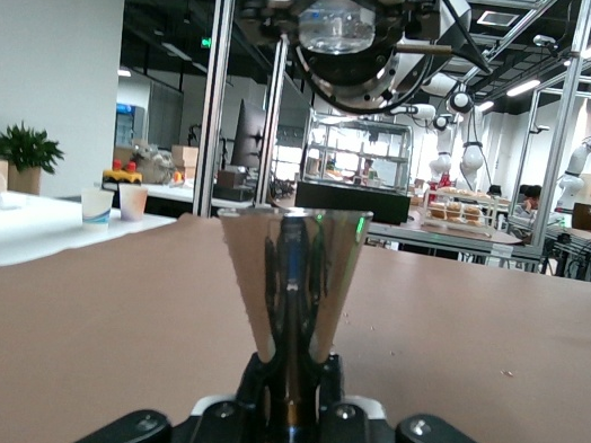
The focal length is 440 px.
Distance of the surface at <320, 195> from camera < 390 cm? yes
